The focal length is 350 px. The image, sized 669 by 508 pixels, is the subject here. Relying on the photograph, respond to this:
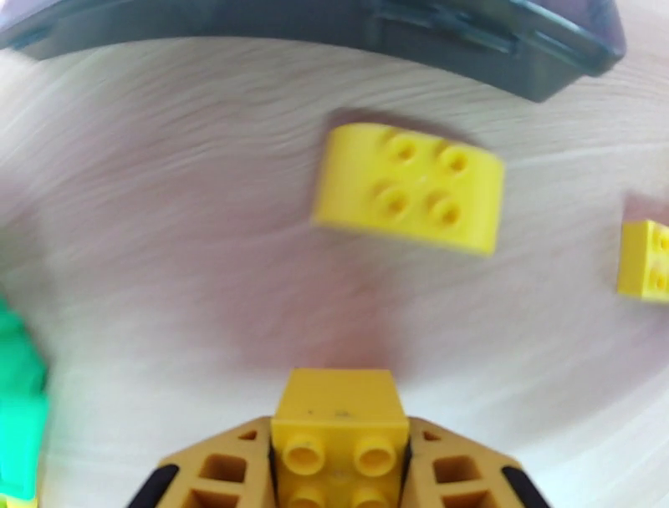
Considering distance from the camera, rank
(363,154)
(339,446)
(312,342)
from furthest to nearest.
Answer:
(312,342) → (363,154) → (339,446)

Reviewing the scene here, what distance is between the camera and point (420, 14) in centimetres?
7.5

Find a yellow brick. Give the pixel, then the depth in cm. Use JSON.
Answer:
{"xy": [338, 410], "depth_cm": 7.7}

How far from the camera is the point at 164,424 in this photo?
0.128 m

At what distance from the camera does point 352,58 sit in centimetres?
11.8

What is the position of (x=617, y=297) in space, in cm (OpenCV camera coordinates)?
(12.4, 1.7, 11.6)

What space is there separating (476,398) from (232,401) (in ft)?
0.312

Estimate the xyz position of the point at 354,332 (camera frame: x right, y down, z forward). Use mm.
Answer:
(6, 25, 122)

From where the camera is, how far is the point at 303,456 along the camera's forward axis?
0.069 meters

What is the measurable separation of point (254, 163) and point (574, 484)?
218 mm

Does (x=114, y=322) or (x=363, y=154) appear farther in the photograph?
(x=114, y=322)

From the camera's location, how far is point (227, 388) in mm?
125

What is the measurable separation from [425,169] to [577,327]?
0.094 metres

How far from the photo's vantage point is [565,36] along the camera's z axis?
6.0cm

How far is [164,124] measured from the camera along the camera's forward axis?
123 millimetres

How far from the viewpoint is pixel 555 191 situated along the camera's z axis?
0.116 m

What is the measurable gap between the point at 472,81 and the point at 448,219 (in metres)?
0.063
